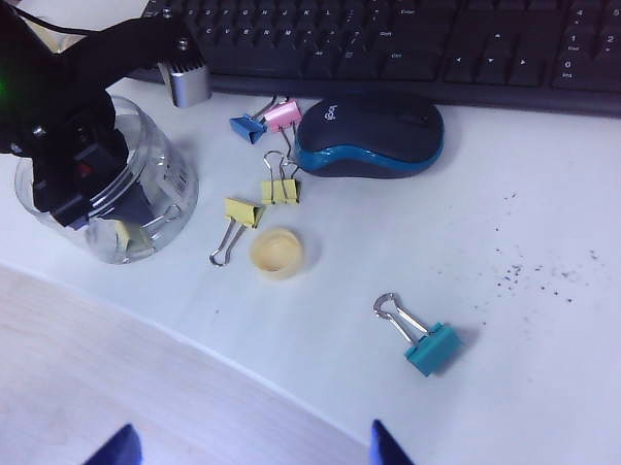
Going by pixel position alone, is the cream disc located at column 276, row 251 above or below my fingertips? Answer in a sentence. The cream disc located at column 276, row 251 appears above the fingertips in the picture.
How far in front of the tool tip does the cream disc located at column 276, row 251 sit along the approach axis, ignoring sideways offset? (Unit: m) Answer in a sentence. Projected onto the approach axis, the distance from the fingertips to the cream disc located at column 276, row 251 comes to 0.192m.
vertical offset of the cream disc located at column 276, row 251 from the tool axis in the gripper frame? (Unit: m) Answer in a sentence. The up/down move of the end effector in its own frame that lines it up with the cream disc located at column 276, row 251 is 0.078m down.
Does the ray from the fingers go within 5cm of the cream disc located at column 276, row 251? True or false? False.
